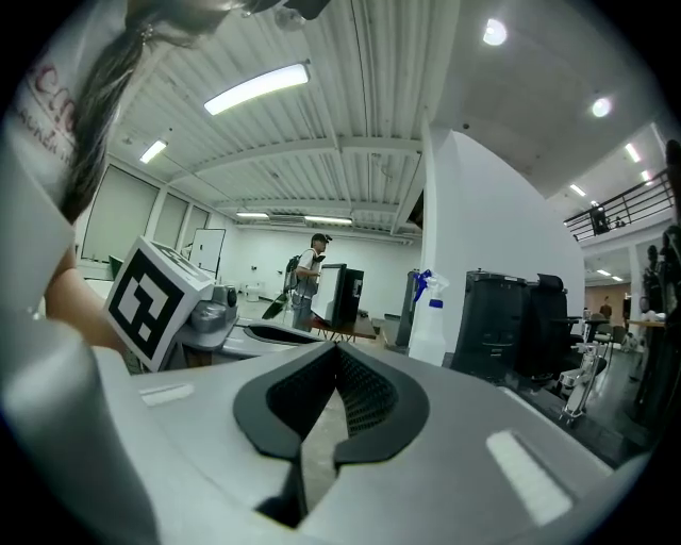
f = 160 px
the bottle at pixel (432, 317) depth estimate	30.3 cm
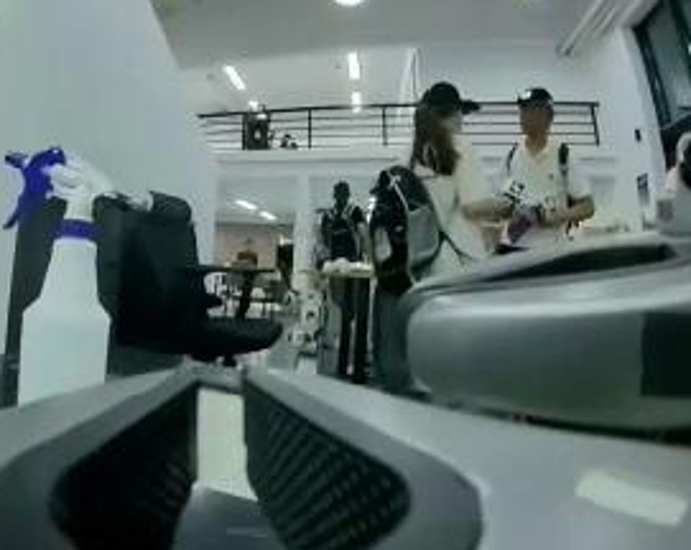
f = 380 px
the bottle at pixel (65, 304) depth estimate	26.3 cm
